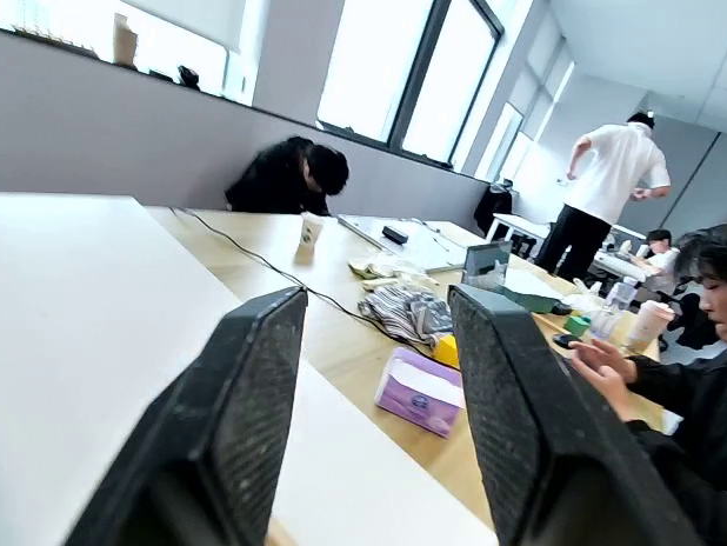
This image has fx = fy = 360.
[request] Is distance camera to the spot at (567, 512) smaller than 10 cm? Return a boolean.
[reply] True
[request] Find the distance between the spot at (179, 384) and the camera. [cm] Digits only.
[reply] 6
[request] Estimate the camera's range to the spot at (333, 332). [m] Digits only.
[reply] 0.73
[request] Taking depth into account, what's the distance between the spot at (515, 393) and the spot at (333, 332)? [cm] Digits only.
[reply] 69
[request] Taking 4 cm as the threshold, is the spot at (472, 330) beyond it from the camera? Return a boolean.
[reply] True
